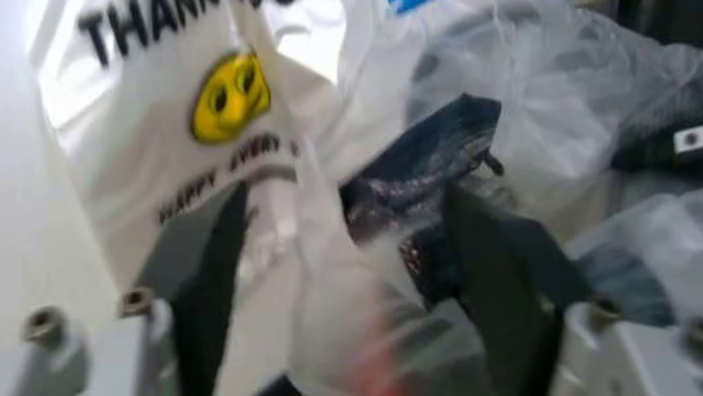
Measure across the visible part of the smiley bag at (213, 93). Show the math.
Actual span ~ 23.9 cm
Edge pixels: (39, 88), (328, 97)
Span in the image = sqrt((328 - 39)**2 + (97 - 88)**2) = 289 px
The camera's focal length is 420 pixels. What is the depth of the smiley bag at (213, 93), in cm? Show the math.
Depth = focal length * actual span / span in the image = 420 * 23.9 / 289 = 34.7 cm
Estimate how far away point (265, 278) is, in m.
0.532
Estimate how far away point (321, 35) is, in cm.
37.3
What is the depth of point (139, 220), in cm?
39.8
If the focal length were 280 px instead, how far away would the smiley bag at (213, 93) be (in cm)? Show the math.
Depth = focal length * actual span / span in the image = 280 * 23.9 / 289 = 23.2 cm
